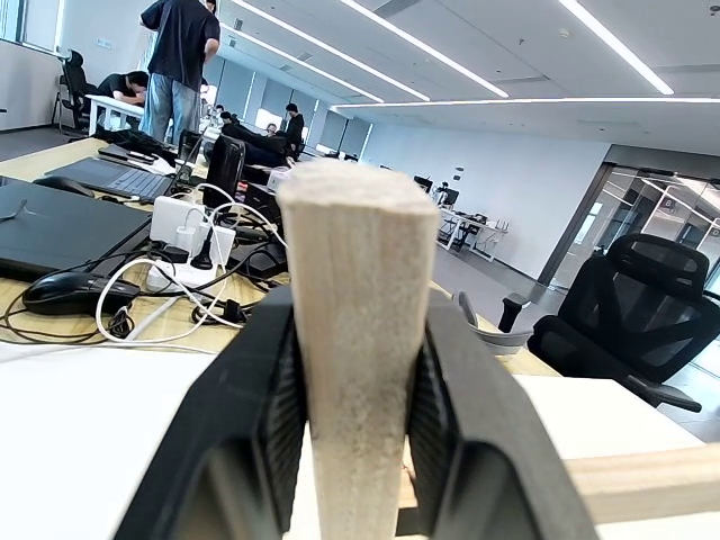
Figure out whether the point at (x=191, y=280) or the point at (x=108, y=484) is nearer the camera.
the point at (x=108, y=484)

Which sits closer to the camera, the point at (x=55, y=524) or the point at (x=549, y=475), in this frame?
the point at (x=549, y=475)

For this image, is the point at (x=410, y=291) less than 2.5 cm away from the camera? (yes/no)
no

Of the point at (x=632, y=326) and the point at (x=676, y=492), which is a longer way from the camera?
the point at (x=632, y=326)

